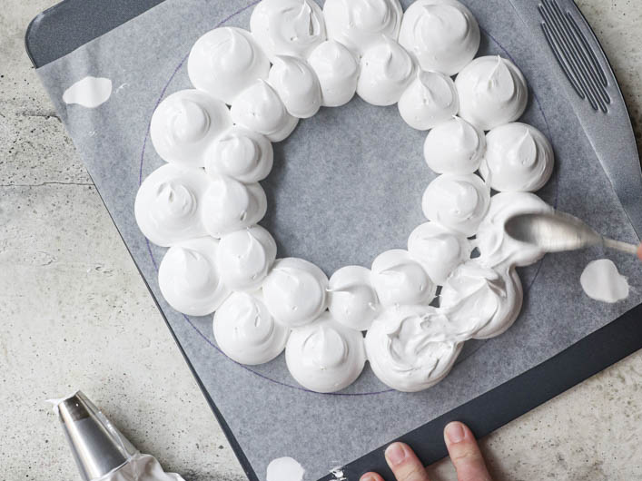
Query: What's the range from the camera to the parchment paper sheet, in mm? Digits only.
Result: 583
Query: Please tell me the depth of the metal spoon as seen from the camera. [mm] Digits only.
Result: 559
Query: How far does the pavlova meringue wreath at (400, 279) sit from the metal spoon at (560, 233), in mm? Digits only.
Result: 100
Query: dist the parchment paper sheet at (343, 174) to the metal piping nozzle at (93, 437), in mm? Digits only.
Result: 220
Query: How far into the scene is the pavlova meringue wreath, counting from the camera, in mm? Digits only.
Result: 550
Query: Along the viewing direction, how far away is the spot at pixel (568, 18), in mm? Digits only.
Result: 587
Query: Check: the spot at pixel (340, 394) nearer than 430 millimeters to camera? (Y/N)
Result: N
